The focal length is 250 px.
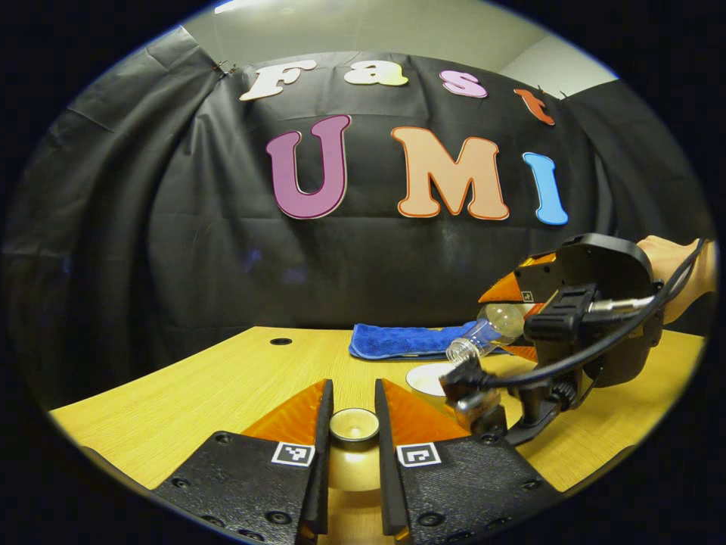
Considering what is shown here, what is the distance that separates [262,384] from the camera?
298 millimetres

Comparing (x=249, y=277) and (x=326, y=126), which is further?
(x=249, y=277)

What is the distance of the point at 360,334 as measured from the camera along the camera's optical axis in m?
0.50

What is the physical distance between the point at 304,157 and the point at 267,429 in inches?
27.78

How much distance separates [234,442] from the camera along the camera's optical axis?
0.193 feet

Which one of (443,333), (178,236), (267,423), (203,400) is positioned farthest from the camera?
(178,236)

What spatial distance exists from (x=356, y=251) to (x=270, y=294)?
282 mm

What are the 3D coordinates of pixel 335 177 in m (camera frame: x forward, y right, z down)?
(0.545, -0.066, -0.263)

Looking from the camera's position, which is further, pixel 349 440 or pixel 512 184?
pixel 512 184

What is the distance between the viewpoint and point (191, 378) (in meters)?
0.27

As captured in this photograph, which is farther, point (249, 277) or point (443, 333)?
point (249, 277)

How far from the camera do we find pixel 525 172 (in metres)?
0.59

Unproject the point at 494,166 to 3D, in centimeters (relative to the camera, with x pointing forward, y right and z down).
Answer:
(59.2, 40.0, -36.5)

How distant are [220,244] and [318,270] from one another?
0.32m

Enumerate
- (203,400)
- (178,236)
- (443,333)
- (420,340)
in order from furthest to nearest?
1. (178,236)
2. (443,333)
3. (420,340)
4. (203,400)

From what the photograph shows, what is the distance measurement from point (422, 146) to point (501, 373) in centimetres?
65.7

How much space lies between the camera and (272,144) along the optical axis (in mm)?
610

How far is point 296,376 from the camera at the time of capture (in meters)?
0.34

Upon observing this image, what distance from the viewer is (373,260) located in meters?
0.63

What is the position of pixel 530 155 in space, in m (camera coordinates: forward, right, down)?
(0.584, 0.573, -0.455)

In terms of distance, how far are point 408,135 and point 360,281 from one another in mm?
505

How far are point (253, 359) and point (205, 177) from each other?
0.62 meters

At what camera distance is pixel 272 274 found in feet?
2.12
